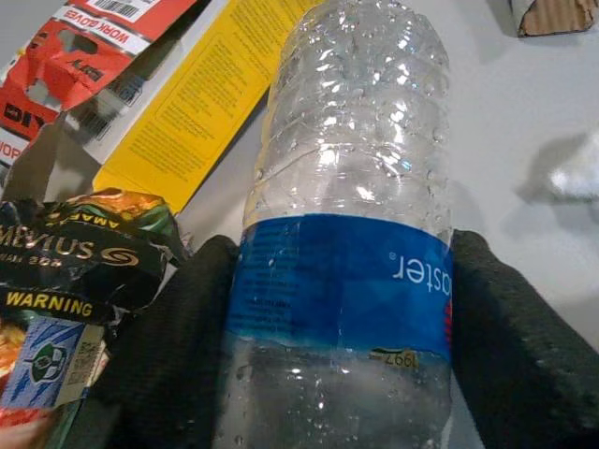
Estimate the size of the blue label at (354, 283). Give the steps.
Physical span ~ 4.4 cm
Endpoints: (236, 273), (451, 292)
Span in pixels = sqrt((451 - 236)**2 + (292 - 273)**2) = 216 px
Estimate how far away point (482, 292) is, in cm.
7.3
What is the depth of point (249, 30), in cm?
13.5
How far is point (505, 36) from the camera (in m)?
0.15
